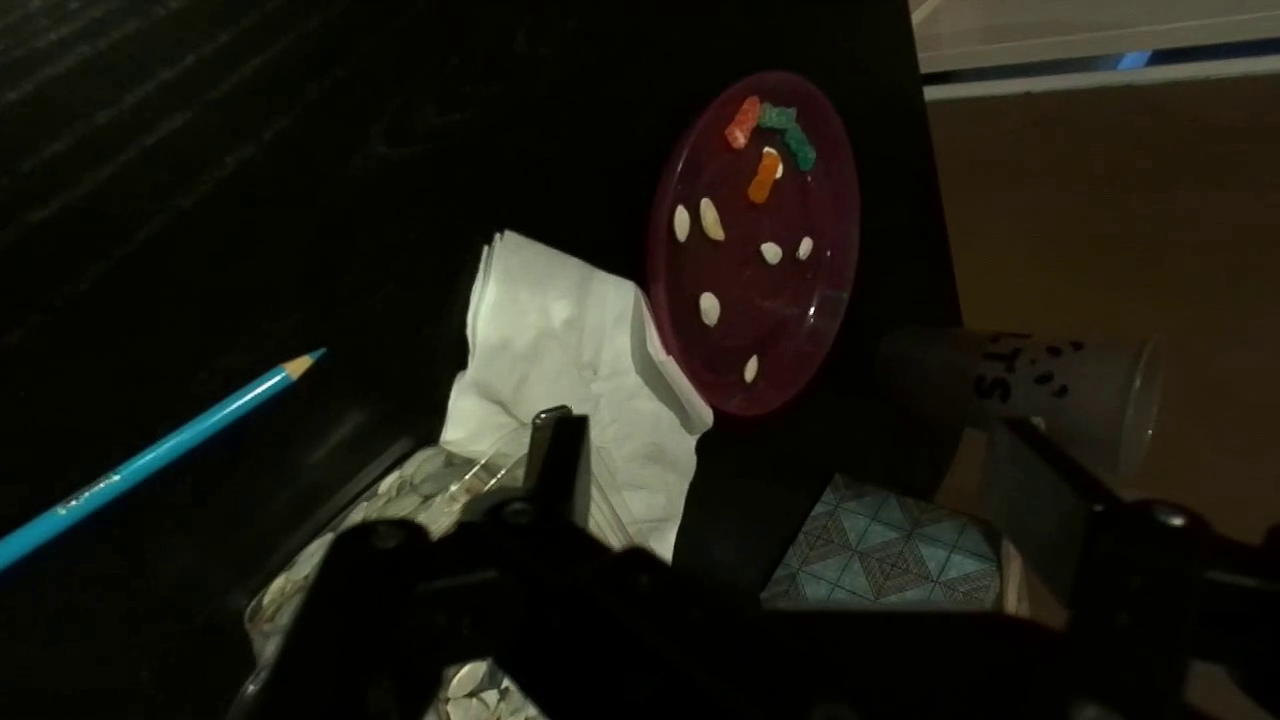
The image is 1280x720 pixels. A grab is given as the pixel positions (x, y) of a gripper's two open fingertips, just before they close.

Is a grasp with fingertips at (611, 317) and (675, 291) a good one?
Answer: Yes

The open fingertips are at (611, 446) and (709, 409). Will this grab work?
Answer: No

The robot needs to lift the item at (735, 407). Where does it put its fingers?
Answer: [[773, 160], [778, 32]]

